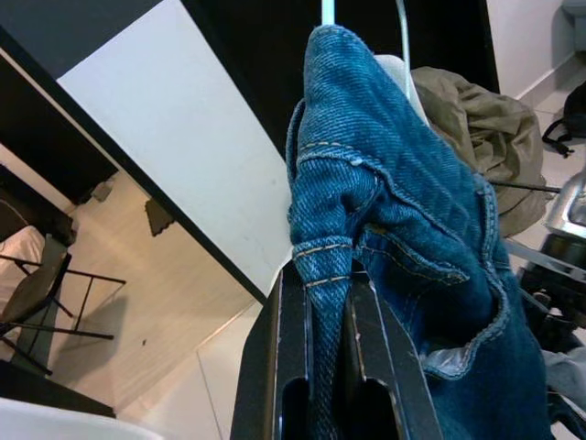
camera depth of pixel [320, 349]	7.7 cm
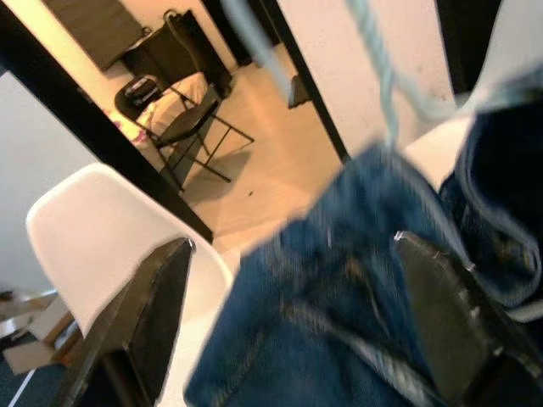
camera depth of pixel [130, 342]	6.7 cm
